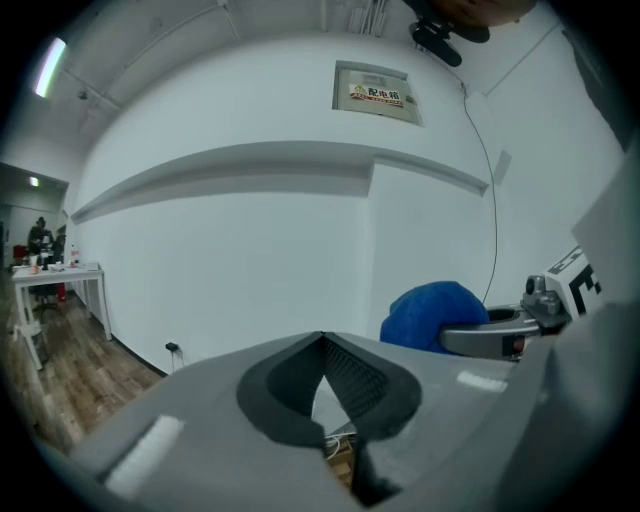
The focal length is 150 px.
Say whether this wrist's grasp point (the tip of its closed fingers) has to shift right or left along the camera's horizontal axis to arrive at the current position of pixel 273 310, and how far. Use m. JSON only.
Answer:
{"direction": "left", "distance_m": 0.231}

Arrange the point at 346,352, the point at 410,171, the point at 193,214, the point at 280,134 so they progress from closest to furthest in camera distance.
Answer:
the point at 346,352 < the point at 280,134 < the point at 410,171 < the point at 193,214

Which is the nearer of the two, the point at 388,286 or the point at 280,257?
the point at 388,286

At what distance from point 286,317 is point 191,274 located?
0.56 m

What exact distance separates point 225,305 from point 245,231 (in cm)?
37.8

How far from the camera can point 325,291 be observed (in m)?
0.66

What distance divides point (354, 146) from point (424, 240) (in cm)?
47.8

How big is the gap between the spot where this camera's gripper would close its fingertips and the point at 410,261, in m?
0.57

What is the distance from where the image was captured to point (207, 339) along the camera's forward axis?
64.4 centimetres

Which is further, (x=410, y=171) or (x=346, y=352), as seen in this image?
(x=410, y=171)

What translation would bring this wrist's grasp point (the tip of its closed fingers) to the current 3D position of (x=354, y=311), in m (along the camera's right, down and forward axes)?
(0.140, 0.199, 0.549)

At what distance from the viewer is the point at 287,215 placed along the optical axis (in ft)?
2.17

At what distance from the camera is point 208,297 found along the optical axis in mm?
651

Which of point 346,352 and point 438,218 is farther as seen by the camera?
point 438,218

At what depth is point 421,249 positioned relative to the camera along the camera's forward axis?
55.9 cm

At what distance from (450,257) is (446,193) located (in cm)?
30.1

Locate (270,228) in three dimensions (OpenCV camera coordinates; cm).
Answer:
(-23.5, -12.7, 66.0)

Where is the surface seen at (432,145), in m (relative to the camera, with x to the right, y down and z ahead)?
(0.504, -0.508, 0.506)

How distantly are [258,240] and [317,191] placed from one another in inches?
13.88

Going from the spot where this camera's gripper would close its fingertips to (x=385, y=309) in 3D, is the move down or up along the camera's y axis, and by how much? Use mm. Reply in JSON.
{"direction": "down", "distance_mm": 158}

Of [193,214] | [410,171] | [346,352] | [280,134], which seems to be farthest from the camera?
[193,214]

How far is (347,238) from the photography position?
2.175 feet

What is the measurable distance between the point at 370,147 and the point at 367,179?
0.17 metres

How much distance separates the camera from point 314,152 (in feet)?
1.87

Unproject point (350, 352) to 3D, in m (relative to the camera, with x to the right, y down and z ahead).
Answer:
(0.016, 0.055, 0.077)

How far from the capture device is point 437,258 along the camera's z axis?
560mm

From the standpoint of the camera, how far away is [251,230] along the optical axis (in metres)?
0.66
